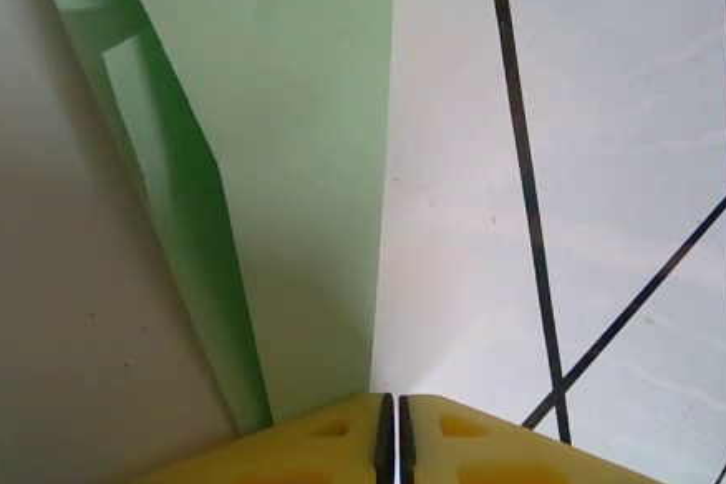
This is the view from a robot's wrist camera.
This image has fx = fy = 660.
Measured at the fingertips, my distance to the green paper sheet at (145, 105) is 6 cm.
